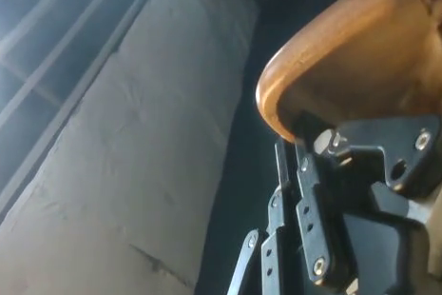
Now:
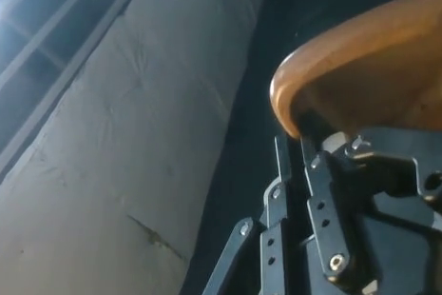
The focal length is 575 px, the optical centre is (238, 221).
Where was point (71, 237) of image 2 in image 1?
[74, 270]
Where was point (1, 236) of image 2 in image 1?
[4, 273]
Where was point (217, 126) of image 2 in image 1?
[215, 153]
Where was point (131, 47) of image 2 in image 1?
[126, 81]
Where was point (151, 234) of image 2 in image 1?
[155, 262]
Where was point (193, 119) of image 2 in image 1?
[191, 147]
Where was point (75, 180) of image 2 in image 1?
[76, 214]
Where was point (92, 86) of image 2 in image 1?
[89, 121]
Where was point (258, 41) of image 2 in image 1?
[251, 68]
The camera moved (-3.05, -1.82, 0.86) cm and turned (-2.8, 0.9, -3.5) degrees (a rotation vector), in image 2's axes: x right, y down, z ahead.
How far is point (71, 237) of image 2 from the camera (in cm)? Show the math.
Match in image 1: (74, 270)
Lens distortion: small
Without the rotation = (74, 270) rotated by (2.8, -0.9, 3.5) degrees = (63, 232)
Shift in x = 63 − 71 = -8 px, too small to triangulate
Estimated depth ≈ 202.3 cm
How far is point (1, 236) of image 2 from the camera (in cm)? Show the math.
Match in image 1: (4, 273)
Lens distortion: small
Without the rotation = (4, 273) rotated by (2.8, -0.9, 3.5) degrees = (-8, 230)
Shift in x = -8 − 1 = -9 px, too small to triangulate
Estimated depth ≈ 182.5 cm
